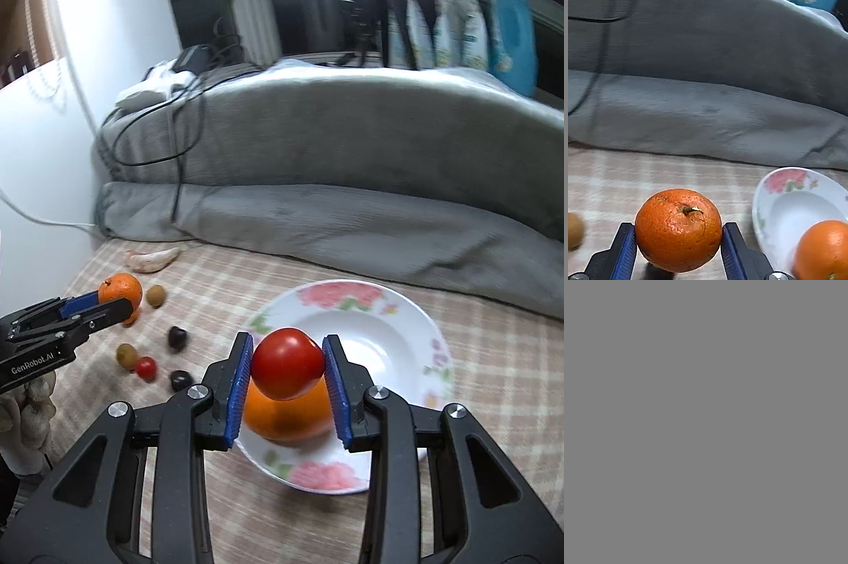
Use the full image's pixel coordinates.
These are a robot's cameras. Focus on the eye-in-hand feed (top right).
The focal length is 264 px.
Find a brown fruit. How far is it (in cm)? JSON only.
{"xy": [570, 230], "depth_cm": 18.2}
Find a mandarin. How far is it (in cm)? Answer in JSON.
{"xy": [679, 228], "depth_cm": 10.4}
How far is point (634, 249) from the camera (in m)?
0.112
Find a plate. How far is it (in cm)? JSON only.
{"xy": [786, 180], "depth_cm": 27.8}
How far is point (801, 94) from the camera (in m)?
0.337
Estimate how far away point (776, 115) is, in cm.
32.0
